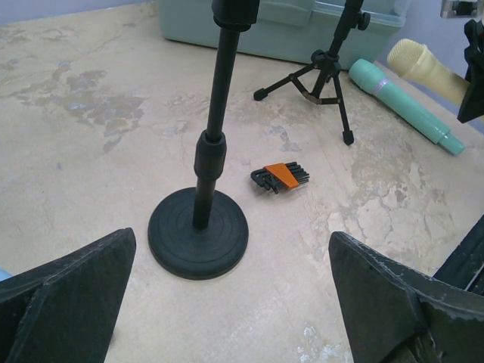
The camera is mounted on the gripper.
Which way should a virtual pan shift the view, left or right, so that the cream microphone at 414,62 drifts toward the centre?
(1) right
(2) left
1
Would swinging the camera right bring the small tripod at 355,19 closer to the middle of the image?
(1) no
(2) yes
2
